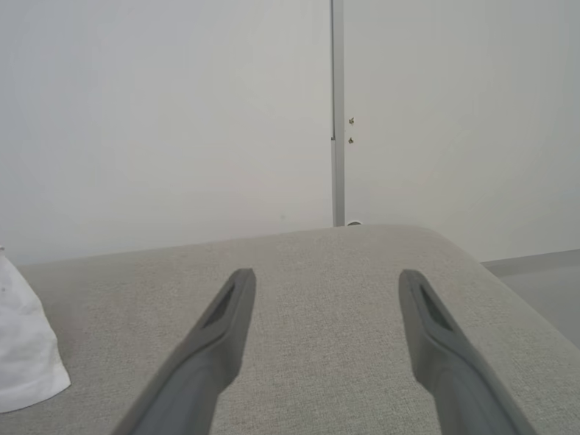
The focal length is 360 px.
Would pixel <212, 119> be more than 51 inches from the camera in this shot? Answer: no
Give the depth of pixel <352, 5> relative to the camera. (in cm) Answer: 58.6 centimeters
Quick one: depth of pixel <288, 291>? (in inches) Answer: 15.3 inches
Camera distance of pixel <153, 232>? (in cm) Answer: 68.1 centimeters
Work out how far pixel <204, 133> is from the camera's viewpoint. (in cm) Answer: 62.3 centimeters
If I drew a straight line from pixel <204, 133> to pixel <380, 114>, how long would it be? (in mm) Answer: 321 millimeters
